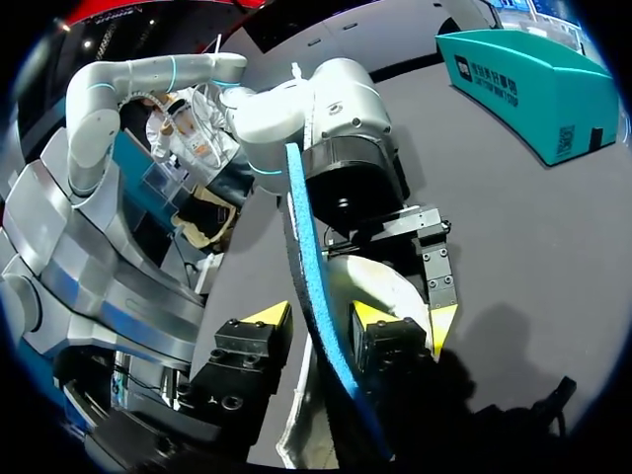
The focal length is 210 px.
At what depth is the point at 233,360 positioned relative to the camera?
6.8 centimetres

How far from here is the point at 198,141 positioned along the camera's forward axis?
1146 millimetres

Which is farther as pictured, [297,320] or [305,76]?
[305,76]

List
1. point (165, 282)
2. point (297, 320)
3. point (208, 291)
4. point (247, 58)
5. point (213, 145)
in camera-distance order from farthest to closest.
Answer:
1. point (247, 58)
2. point (213, 145)
3. point (208, 291)
4. point (165, 282)
5. point (297, 320)

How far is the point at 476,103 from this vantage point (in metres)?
0.284

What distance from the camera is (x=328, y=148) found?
0.126 meters

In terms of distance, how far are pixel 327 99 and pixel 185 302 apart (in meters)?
0.727

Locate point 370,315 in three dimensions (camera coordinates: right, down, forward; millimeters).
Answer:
(24, 42, 93)

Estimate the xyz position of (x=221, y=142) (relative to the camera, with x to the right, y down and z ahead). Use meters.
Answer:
(-0.677, -0.582, 1.239)

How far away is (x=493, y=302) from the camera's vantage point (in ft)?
0.431

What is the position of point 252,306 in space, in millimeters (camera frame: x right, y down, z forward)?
(-103, 119, 290)

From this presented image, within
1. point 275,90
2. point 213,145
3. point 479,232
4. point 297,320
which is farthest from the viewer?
point 213,145

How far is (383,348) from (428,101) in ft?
1.665

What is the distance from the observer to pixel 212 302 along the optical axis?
350 millimetres

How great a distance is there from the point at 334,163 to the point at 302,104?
0.177 meters

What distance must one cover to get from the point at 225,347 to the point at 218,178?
4.780 ft

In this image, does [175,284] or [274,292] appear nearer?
[274,292]

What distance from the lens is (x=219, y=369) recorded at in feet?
0.201

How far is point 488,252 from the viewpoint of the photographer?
0.159 meters

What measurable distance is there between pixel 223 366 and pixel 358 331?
6.3 cm

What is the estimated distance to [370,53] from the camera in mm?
1611

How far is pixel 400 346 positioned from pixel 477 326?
0.408ft

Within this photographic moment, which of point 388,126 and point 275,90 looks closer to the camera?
point 388,126
